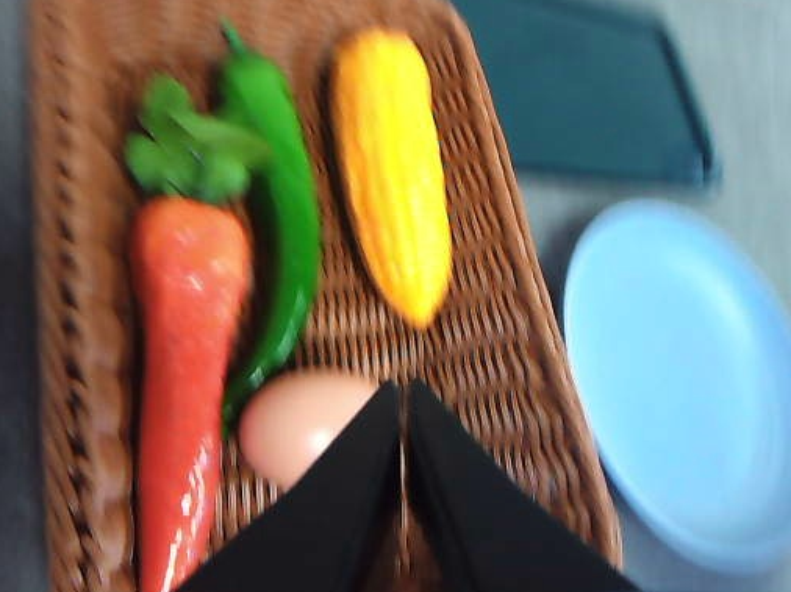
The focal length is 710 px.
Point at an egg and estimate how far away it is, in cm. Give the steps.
Pixel: (293, 419)
Endpoints: (250, 466), (335, 372)
Size in the image = √((335 − 250)² + (466 − 372)²) = 127 px
True size ≈ 4.4 cm
Distance = focal length × true size ÷ size in the image = 710 × 4.4 ÷ 127 = 24.6 cm
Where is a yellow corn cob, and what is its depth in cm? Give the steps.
Pixel: (383, 117)
Endpoints: (370, 28), (414, 325)
Size in the image = √((414 − 370)² + (325 − 28)²) = 300 px
True size ≈ 13.9 cm
Distance = focal length × true size ÷ size in the image = 710 × 13.9 ÷ 300 = 32.9 cm
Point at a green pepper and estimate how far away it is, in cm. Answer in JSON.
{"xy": [255, 91], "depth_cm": 30.1}
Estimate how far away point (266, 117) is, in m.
0.298
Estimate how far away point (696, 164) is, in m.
0.524
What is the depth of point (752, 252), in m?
0.525
